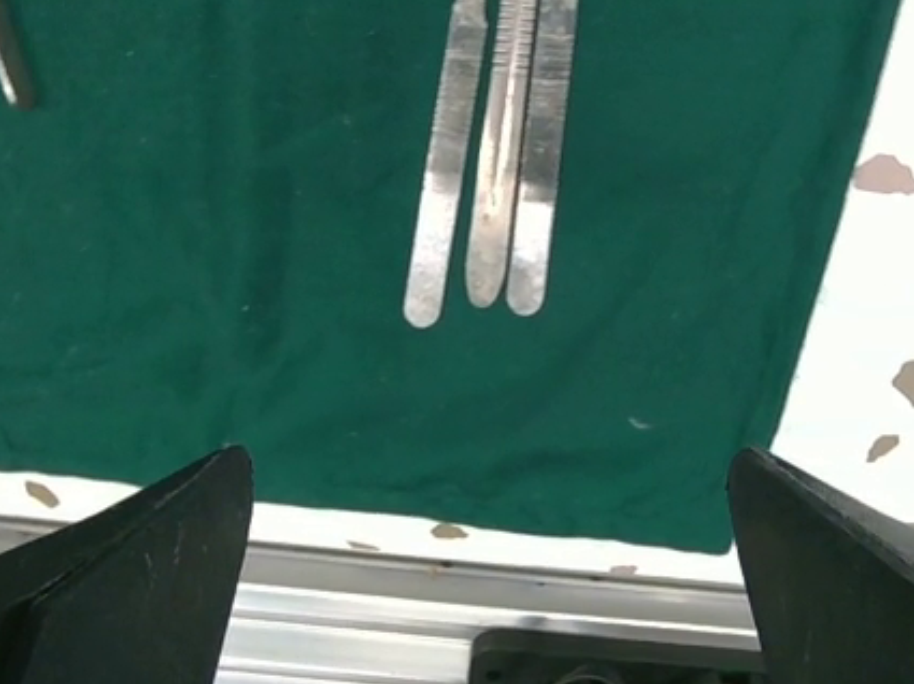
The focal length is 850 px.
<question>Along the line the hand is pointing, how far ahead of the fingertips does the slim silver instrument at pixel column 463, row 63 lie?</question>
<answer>12.9 cm.</answer>
